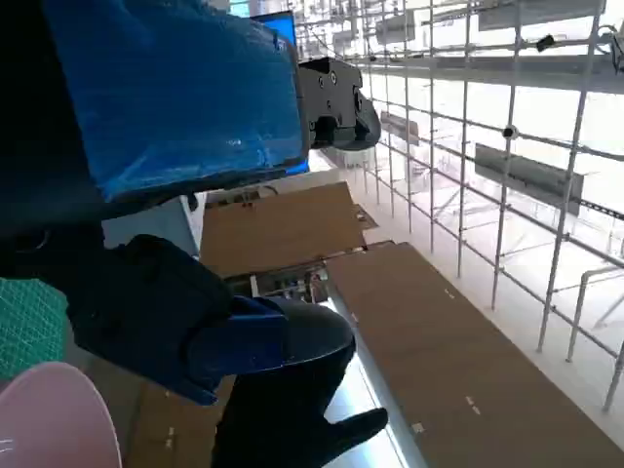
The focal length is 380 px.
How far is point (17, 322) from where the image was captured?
1.278ft

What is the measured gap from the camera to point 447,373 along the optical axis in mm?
2237

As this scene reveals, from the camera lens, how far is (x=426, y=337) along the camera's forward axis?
249.2cm

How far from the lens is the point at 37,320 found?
424 mm

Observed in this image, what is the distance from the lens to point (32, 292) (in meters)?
0.428

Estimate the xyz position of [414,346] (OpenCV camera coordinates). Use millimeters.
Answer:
(665, 703, 2436)

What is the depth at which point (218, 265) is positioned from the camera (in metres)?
3.155

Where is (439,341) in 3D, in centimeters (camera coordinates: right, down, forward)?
(82.6, 67.7, 245.1)

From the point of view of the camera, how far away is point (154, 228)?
98.9cm

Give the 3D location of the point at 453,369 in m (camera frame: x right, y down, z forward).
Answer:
(0.850, 0.787, 2.260)

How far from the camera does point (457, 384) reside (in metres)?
2.168

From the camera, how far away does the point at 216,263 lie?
316.4 centimetres
